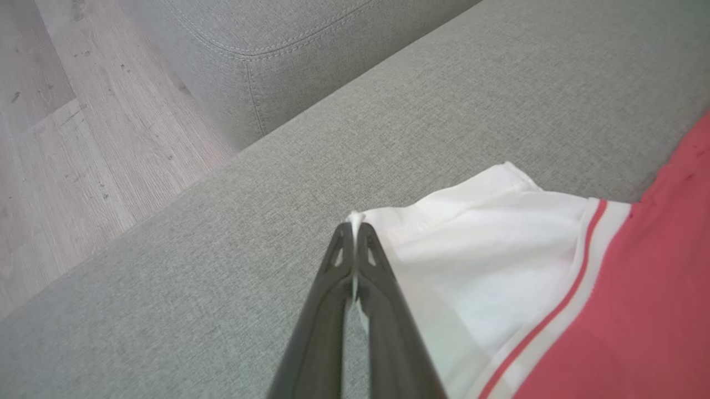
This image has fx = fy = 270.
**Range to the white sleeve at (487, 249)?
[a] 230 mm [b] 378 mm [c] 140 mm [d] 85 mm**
c

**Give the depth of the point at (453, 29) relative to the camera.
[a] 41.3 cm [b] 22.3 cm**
b

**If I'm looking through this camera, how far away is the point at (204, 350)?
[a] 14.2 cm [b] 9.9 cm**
a

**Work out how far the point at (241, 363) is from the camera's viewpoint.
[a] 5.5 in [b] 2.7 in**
a

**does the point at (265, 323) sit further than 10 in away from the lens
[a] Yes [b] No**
b

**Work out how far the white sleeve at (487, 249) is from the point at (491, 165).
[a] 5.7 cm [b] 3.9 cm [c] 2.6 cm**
a

